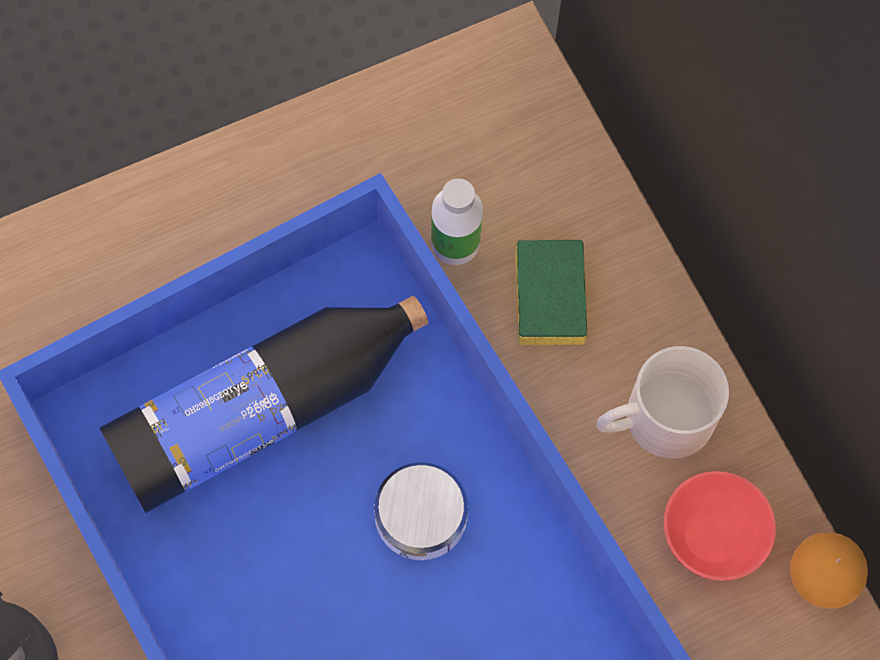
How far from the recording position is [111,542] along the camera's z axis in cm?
159.5

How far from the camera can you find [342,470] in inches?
63.90

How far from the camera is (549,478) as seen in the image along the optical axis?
158.5cm

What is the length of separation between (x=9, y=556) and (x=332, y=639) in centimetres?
30.6

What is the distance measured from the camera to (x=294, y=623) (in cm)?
157.1

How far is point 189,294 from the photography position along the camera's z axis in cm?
162.6

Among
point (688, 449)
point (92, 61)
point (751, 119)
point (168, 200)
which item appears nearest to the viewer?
point (751, 119)

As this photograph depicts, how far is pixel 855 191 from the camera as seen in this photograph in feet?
4.512

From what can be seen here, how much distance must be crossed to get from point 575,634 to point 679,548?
0.405 feet

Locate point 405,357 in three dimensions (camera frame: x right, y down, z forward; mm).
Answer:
(-33, 26, 1664)

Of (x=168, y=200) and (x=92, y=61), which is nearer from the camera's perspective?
(x=168, y=200)

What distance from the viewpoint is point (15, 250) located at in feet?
5.580

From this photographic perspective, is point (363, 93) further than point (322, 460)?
Yes

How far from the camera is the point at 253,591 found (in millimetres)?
1581

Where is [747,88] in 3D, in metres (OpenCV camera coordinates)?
(0.263, -0.207, 1.492)

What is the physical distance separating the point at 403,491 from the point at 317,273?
9.68 inches

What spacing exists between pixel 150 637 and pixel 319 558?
0.586 feet

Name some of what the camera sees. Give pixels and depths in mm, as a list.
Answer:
- can [421,510]: 1574 mm
- sponge [551,292]: 1663 mm
